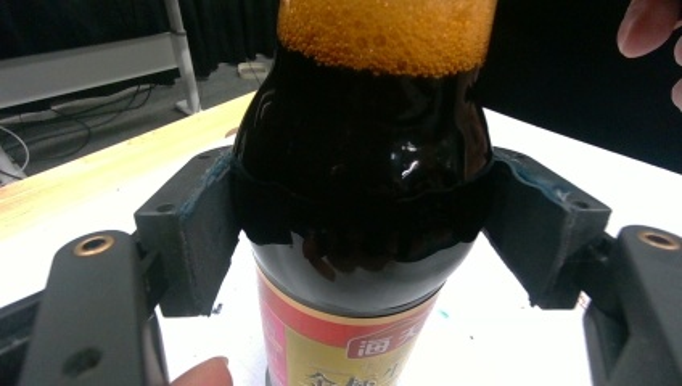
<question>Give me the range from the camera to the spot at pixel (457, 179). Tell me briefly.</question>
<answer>Roughly 3.0 inches.</answer>
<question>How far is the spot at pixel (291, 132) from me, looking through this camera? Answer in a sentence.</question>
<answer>The camera is 2.9 inches from the spot at pixel (291, 132).</answer>
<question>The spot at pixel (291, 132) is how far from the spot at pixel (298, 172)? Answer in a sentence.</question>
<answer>They're about 0.3 inches apart.</answer>
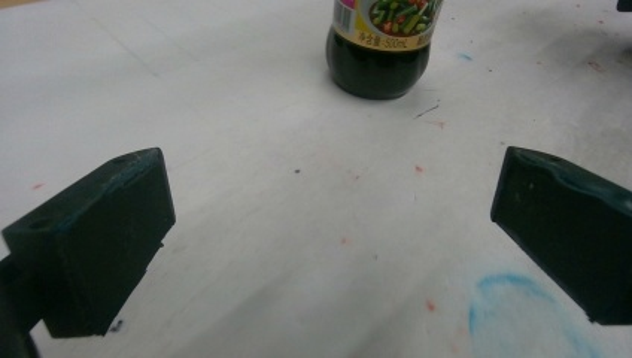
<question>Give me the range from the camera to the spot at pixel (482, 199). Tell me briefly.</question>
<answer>Roughly 8.3 inches.</answer>
